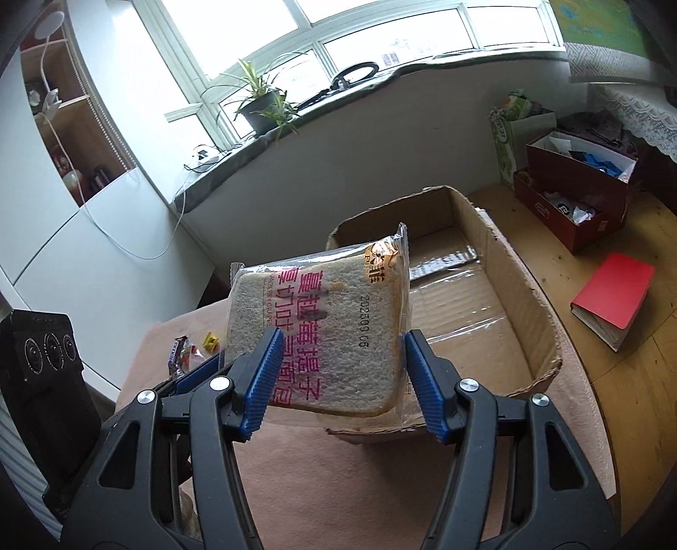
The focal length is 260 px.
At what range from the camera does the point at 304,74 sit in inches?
44.65

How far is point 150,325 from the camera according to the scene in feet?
1.978

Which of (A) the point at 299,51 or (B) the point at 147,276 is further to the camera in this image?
(A) the point at 299,51

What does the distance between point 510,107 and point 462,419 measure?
801 millimetres

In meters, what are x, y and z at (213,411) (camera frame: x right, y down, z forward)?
(-0.037, 0.042, 0.061)

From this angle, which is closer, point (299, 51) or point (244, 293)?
point (244, 293)

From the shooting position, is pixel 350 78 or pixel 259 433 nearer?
pixel 259 433

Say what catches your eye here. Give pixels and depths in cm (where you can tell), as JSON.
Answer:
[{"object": "red notebook", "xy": [613, 296]}, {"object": "box", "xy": [520, 296], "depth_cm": 17.0}, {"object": "green bag", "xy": [507, 135], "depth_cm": 56.4}]

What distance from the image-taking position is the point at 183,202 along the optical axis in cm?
77.9

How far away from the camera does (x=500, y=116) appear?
1.787 ft

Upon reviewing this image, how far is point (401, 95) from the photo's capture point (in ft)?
1.945

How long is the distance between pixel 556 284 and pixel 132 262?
1103mm

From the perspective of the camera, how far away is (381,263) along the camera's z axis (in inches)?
4.72

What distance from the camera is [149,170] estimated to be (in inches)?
28.15

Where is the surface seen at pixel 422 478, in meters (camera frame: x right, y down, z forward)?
(0.063, 0.162, 0.144)

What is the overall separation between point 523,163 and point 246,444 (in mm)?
894

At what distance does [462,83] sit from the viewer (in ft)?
1.808

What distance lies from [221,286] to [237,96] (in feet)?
3.590
